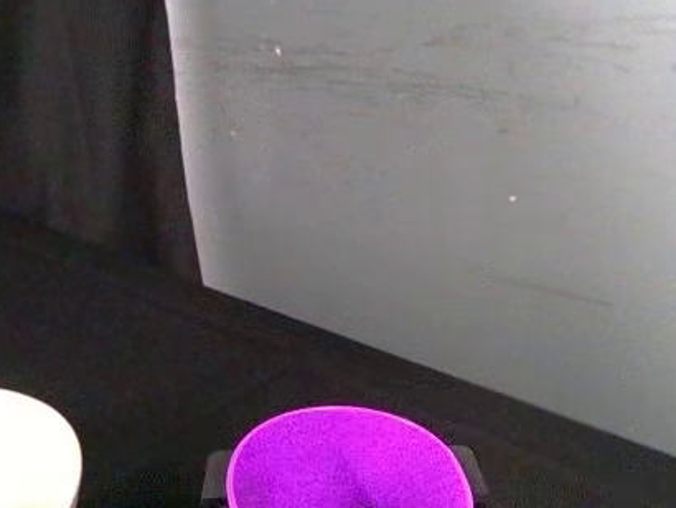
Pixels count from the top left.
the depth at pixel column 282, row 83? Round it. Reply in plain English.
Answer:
I'd estimate 0.81 m.
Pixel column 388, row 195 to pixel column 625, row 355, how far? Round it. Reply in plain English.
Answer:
About 0.30 m.
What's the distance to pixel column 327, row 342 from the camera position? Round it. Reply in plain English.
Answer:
The camera is 0.44 m from pixel column 327, row 342.
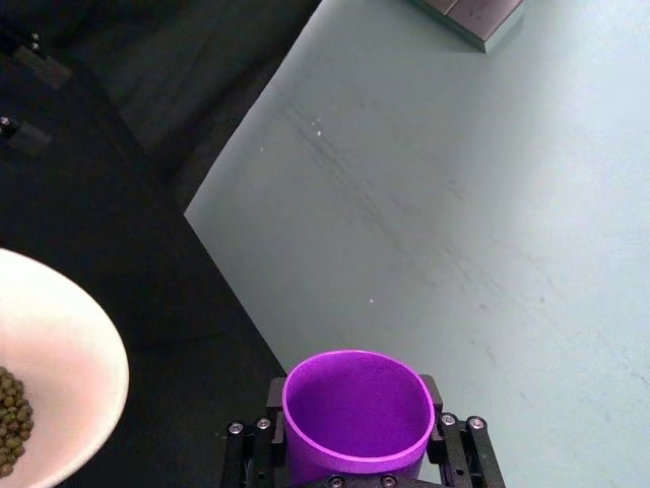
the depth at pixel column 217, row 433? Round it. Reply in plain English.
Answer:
I'd estimate 0.32 m.
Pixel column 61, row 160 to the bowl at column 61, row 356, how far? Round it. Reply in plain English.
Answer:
About 0.31 m.
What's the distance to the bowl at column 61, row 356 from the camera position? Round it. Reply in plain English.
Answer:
The camera is 0.22 m from the bowl at column 61, row 356.
